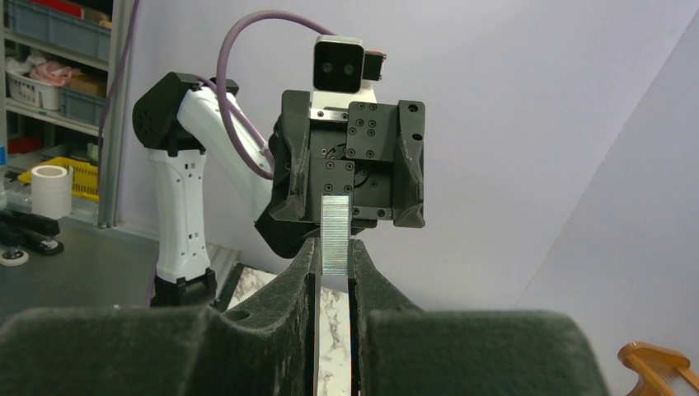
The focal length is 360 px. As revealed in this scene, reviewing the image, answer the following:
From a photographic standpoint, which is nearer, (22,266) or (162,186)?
(162,186)

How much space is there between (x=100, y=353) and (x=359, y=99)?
295mm

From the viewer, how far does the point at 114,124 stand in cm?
72.9

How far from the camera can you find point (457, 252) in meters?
0.900

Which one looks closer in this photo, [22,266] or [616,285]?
[22,266]

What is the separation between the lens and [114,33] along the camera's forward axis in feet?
2.160

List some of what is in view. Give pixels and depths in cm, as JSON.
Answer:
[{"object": "staples", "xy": [335, 226], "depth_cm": 14.2}]

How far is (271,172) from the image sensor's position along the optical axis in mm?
399

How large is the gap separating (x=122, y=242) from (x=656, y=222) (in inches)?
42.39

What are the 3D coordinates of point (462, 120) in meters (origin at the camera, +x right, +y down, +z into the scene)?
(0.239, -0.172, 0.767)

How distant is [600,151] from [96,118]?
99.37 inches

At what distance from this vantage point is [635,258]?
681 mm

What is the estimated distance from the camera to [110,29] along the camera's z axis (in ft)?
6.246

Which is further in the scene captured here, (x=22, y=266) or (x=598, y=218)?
(x=598, y=218)

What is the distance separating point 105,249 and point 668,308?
1.056 m

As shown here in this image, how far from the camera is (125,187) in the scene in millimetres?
803

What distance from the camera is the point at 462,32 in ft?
2.299

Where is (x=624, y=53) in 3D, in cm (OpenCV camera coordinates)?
(55.5, -29.9, 71.9)
